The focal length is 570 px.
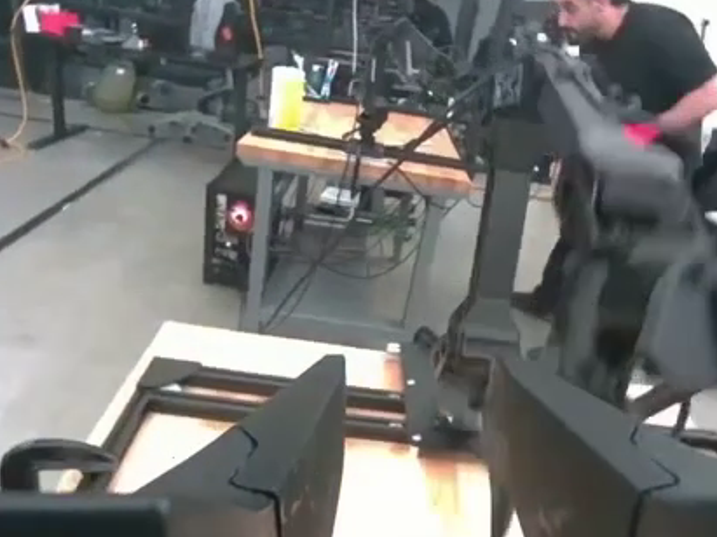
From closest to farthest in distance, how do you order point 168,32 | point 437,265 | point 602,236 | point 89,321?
point 602,236 < point 89,321 < point 437,265 < point 168,32

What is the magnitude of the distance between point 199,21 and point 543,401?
457.7 cm

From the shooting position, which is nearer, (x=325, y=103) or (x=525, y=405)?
(x=525, y=405)

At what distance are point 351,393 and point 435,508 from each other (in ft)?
0.584

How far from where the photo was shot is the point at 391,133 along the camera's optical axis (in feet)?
6.696

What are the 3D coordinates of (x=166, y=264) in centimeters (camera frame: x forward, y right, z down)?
(271.6, -91.3, -1.9)

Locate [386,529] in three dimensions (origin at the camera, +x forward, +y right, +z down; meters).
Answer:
(0.547, 0.027, 0.255)

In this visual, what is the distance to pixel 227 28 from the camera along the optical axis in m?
4.164

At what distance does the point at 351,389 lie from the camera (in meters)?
0.707

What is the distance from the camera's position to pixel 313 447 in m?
0.072

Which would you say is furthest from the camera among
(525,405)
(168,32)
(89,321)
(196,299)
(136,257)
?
(168,32)

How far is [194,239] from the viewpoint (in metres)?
2.993

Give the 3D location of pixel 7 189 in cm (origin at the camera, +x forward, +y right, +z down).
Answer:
(322.7, -198.0, -44.7)

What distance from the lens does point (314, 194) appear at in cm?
318.4

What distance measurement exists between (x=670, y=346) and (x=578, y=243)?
9.1cm

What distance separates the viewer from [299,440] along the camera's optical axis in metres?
0.069

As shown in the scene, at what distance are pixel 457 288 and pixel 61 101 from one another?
3176 millimetres

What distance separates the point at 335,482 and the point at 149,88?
16.882 ft

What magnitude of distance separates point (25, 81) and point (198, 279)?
2741 mm

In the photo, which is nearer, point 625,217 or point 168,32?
point 625,217

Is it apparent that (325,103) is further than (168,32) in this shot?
No

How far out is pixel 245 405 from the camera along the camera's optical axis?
2.177 ft

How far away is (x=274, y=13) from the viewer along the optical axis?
3.911 metres
